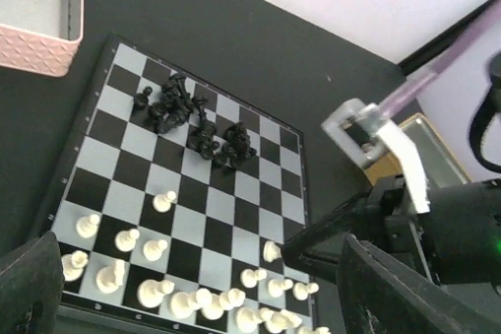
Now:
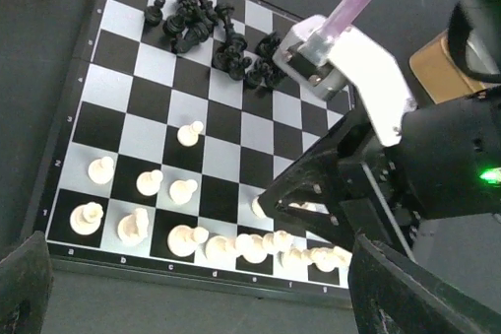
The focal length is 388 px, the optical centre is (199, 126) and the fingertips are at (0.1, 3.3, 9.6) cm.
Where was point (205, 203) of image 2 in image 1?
[172, 262]
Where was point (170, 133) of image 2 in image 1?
[147, 200]
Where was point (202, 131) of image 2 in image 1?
[174, 200]
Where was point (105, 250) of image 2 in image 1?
[83, 296]
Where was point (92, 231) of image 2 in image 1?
[74, 277]
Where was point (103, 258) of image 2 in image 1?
[80, 303]
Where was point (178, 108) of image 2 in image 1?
[155, 179]
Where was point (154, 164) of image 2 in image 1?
[131, 224]
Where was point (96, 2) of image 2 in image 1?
[95, 87]
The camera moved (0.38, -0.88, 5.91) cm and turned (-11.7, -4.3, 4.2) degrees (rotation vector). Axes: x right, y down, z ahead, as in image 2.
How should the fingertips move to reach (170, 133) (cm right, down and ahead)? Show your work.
In image 1: (147, 200)
Lens distortion: small
With the camera's turn undone = (147, 200) rotated by (11.7, 4.3, -4.2) degrees = (180, 122)
Shift in y = 122 - 133 = -11 px
Pixels from centre = 122 - 126 = -4 px
Depth = (focal length * move down - pixels from centre * move ahead) / shift = (388 * (-0.88) - (-4) * 5.91) / (-11) = (-341.44 - (-23.64)) / (-11) = -317.8 / (-11) = 28.9 cm
Right of the camera = (x - centre x) * depth / focal length = (170 - 199) * 28.9 / 388 = -2.2 cm
Down from the camera = (y - centre y) * depth / focal length = (133 - 126) * 28.9 / 388 = 0.5 cm
Offset = (right, down, depth) - fingertips = (-2.2, 0.5, 28.9) - (0.1, 3.3, 9.6) = (-2.3, -2.8, 19.3) cm
Between the fingers? no
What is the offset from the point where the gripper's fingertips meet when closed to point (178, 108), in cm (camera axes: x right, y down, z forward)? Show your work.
In image 1: (155, 179)
Lens distortion: small
With the camera's turn undone = (155, 179) rotated by (11.7, 4.3, -4.2) degrees = (186, 101)
Shift in x = 186 - 178 = 8 px, too small to triangulate
Estimated depth ~ 29.7 cm
Right of the camera = (x - centre x) * depth / focal length = (178 - 199) * 29.7 / 388 = -1.6 cm
Down from the camera = (y - centre y) * depth / focal length = (108 - 126) * 29.7 / 388 = -1.4 cm
Offset = (right, down, depth) - fingertips = (-1.6, -1.4, 29.7) - (0.1, 3.3, 9.6) = (-1.7, -4.7, 20.1) cm
Between the fingers? no
